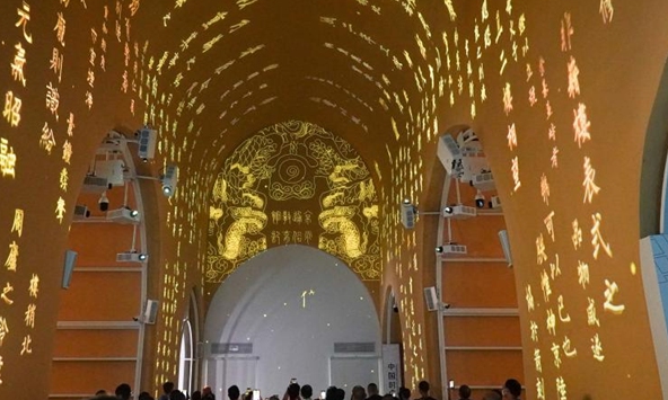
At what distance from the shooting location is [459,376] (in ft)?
32.6

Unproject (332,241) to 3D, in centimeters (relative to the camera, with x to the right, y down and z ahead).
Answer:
(-5, 103, 1590)

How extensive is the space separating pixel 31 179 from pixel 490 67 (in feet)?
14.4

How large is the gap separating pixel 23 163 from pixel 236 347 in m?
11.4

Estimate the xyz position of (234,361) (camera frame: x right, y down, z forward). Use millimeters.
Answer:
(-2420, 3905, 15578)

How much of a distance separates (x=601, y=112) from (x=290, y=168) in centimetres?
1258

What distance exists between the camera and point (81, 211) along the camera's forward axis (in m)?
7.77

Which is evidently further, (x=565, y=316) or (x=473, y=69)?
(x=473, y=69)

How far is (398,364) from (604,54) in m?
10.2

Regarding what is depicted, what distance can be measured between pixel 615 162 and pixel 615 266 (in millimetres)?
620

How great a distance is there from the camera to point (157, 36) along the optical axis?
914 centimetres

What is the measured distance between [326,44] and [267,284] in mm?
6338

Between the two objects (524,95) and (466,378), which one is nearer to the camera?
(524,95)

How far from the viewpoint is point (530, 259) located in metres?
5.64

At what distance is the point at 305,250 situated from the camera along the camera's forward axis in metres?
16.0

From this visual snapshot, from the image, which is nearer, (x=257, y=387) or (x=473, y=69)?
(x=473, y=69)

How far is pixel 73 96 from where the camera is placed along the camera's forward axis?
19.8ft

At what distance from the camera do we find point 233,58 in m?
12.0

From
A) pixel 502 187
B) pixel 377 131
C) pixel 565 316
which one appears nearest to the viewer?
pixel 565 316

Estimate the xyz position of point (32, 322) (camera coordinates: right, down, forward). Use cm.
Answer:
(-250, 102, 527)

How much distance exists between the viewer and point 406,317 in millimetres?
12000

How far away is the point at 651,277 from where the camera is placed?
3.35 m

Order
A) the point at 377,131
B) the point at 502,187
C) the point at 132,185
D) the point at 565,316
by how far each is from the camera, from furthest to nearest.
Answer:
1. the point at 377,131
2. the point at 132,185
3. the point at 502,187
4. the point at 565,316
